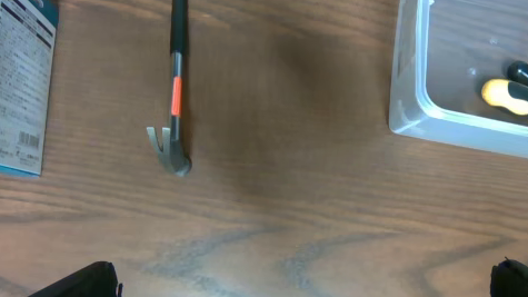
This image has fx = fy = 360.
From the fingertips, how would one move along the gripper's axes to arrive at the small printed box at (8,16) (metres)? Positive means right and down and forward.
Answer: [-0.218, -0.047, 0.197]
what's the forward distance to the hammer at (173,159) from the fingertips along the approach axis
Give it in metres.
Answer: 0.192
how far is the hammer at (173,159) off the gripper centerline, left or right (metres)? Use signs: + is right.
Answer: -0.117
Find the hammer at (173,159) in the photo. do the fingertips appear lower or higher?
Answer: lower
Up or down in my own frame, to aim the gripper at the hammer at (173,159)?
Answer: down
